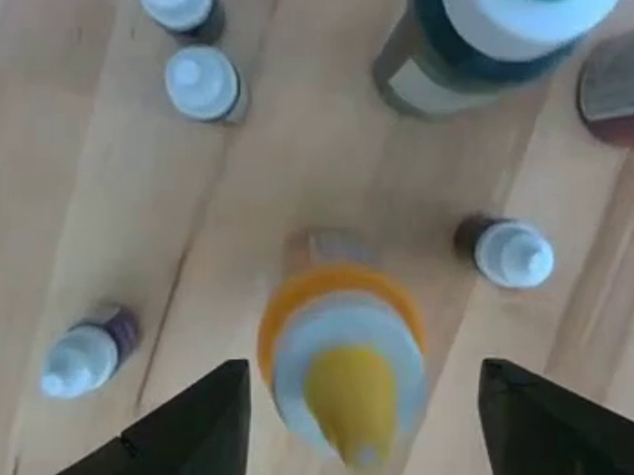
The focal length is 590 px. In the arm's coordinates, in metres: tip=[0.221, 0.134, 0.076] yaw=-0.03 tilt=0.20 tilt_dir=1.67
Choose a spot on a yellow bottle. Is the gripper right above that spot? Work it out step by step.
Yellow bottle: pixel (338, 336)
Going straight down, the gripper lands at: (377, 392)
Error right in the image ≈ -0.007 m
Error up in the image ≈ 0.012 m
Image right, in the arm's axes = (cos(yaw), sin(yaw)) = (cos(-0.03), sin(-0.03)) = (1.000, -0.030)
Image up, in the arm's axes = (-sin(yaw), cos(yaw)) = (0.030, 1.000)
Move = error right × image right + error up × image up = -0.007 × (1.000, -0.030) + 0.012 × (0.030, 1.000) = (-0.007, 0.012) m
Goal = tip + move = (0.221, 0.134) + (-0.007, 0.012) = (0.214, 0.146) m
Length of the move = √((-0.007)² + 0.012²) = 0.014 m
Lined up (within 0.02 m)? 0.014 < 0.02, so yes
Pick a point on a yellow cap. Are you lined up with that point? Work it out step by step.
Yellow cap: pixel (351, 381)
Going straight down, the gripper lands at: (377, 392)
Error right in the image ≈ -0.005 m
Error up in the image ≈ 0.007 m
Image right, in the arm's axes = (cos(yaw), sin(yaw)) = (cos(-0.03), sin(-0.03)) = (1.000, -0.030)
Image up, in the arm's axes = (-sin(yaw), cos(yaw)) = (0.030, 1.000)
Move = error right × image right + error up × image up = -0.005 × (1.000, -0.030) + 0.007 × (0.030, 1.000) = (-0.005, 0.007) m
Goal = tip + move = (0.221, 0.134) + (-0.005, 0.007) = (0.216, 0.141) m
Length of the move = √((-0.005)² + 0.007²) = 0.009 m
Lined up (within 0.02 m)? 0.009 < 0.02, so yes
